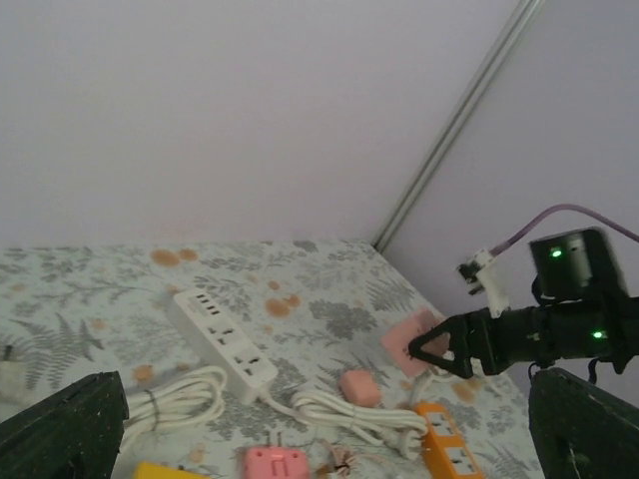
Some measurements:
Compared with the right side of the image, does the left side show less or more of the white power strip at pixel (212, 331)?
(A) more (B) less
A
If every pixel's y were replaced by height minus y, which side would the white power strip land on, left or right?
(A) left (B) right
A
